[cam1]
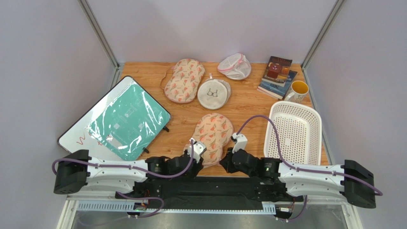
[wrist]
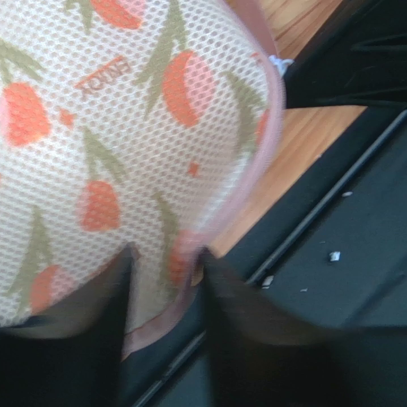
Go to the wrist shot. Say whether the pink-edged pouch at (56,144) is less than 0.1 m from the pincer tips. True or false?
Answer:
true
